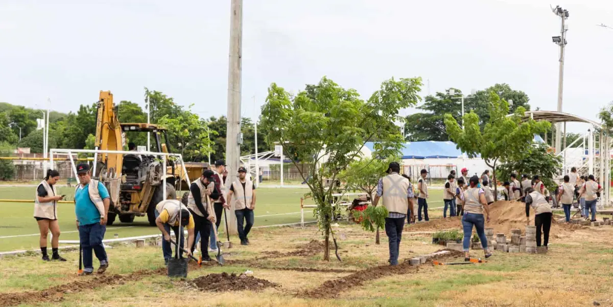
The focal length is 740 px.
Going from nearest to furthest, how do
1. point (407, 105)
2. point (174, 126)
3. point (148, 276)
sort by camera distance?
point (148, 276), point (407, 105), point (174, 126)

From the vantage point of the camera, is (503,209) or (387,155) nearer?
(387,155)

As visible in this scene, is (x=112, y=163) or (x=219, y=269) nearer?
(x=219, y=269)

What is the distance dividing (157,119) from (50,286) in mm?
55669

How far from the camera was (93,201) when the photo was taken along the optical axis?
11289 mm

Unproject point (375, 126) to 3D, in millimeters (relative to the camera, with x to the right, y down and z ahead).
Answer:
(1281, -496, 13727)

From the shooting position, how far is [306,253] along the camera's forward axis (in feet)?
48.9

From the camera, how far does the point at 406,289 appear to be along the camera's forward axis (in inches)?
404

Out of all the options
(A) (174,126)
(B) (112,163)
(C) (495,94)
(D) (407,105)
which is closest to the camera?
(D) (407,105)

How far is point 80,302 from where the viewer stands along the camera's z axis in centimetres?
920

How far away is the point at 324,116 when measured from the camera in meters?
13.2

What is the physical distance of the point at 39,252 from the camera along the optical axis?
1385 centimetres

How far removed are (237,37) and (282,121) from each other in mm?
5747

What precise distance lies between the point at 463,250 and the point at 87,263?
755 centimetres

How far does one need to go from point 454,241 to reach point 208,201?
19.2 feet

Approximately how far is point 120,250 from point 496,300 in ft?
26.5

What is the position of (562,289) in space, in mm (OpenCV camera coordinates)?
(3526, 1867, 10211)

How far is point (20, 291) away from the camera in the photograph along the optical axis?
981cm

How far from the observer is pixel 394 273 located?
12070mm

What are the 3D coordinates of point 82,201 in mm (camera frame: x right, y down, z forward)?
(-3423, 738, 11336)

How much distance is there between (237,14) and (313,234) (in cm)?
595

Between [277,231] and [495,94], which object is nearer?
[277,231]

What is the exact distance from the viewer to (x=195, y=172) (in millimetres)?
27219
